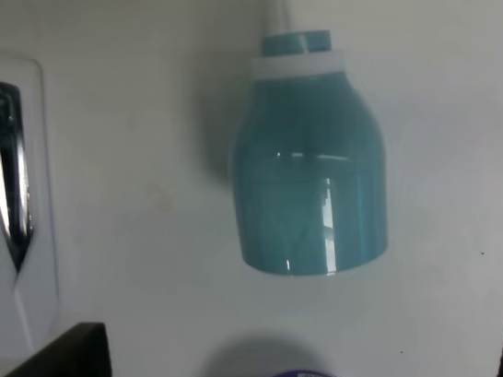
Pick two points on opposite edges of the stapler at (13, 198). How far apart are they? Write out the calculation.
Physical span ≈ 8.6 cm
Endpoints: (3, 82), (20, 268)
Apparent span = √((20 - 3)² + (268 - 82)²) = 187 px
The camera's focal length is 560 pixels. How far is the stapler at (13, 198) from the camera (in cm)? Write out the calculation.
Depth = focal length · physical span / apparent span = 560 · 8.6 / 187 = 25.8 cm
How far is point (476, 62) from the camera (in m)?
0.267
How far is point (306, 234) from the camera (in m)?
0.195
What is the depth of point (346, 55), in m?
0.266
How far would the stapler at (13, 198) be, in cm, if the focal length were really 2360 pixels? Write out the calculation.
Depth = focal length · physical span / apparent span = 2360 · 8.6 / 187 = 108.5 cm
